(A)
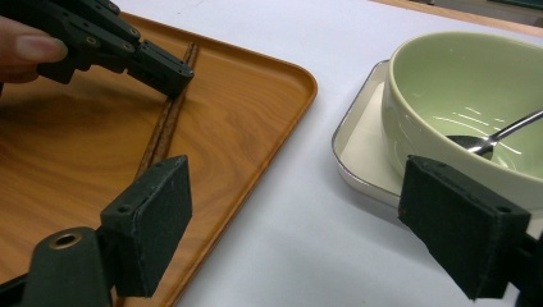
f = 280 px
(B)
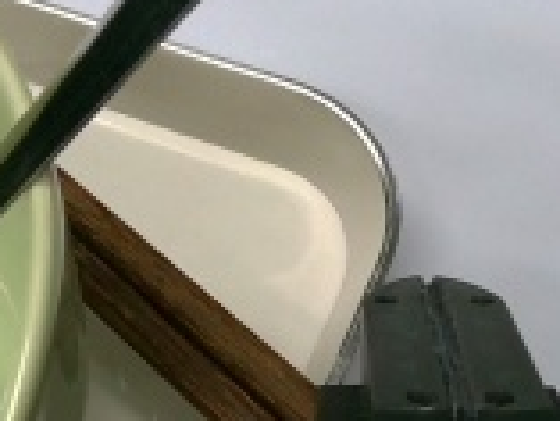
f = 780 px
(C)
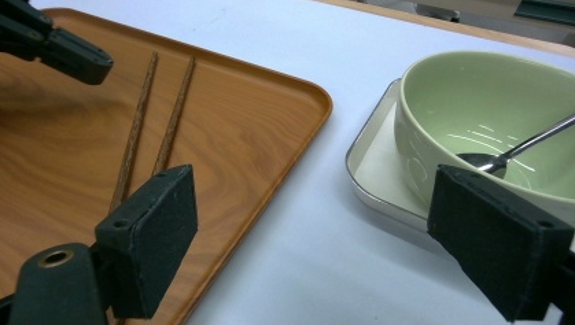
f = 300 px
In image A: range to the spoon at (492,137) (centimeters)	16.3
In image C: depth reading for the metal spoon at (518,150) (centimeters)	17.3
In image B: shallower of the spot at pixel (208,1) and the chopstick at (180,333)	chopstick at (180,333)
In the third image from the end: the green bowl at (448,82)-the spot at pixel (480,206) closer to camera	spot at pixel (480,206)
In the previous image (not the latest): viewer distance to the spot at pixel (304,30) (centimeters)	17.7
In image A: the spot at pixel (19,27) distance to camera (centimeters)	13.8
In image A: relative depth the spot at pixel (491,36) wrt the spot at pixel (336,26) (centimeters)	-15.0
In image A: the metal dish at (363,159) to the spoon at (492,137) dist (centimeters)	7.4
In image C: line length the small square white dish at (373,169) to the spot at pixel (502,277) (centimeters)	13.7
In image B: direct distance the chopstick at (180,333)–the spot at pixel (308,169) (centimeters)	5.7
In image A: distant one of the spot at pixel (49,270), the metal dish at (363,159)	metal dish at (363,159)
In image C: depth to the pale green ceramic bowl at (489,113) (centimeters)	20.1
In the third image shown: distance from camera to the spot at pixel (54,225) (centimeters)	16.8
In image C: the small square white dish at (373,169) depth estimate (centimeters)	20.4
